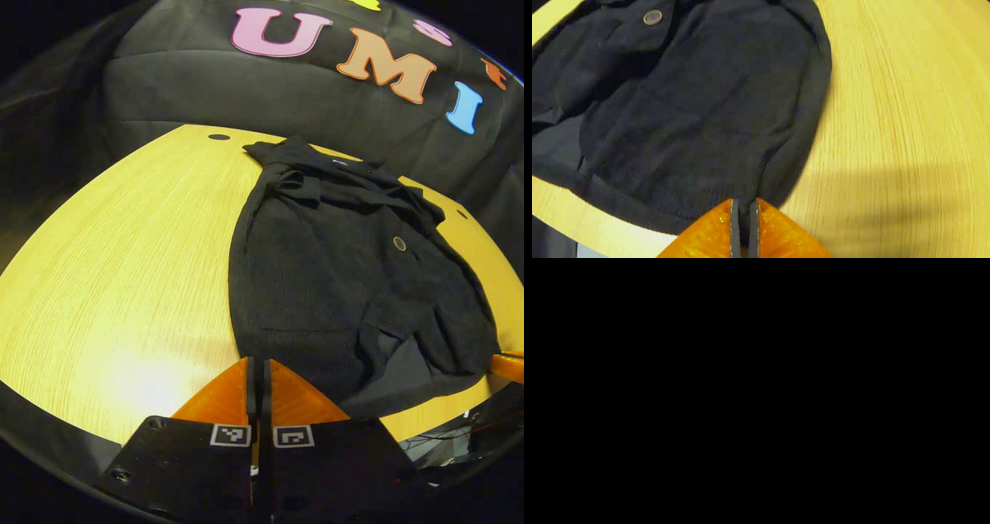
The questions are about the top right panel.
Q: Which object lies further away from the lens, point <921, 94> or point <546, 244>?
A: point <546, 244>
Q: Say which is more distant from the camera: point <848, 154> or point <678, 37>.
A: point <678, 37>
Q: Say which is nearer to the lens: point <796, 182> or the garment at pixel <705, 91>.
A: point <796, 182>
Q: By how much does the camera's distance to point <541, 71> exceed its distance to point <903, 232> (cm)? Leave out the unit.
A: 6.4
Q: Let me check the distance from the garment at pixel <705, 91> to point <903, 232>. Measure in cm. Leave out the unit.
A: 18.8
Q: Estimate how far point <546, 244> lies from point <848, 154> in the physical scene. Measure in cm. Leave out the unit.
A: 111.1
Q: Distance of point <796, 182> relative to point <678, 37> (cm)? Leave out the unit.
A: 18.7
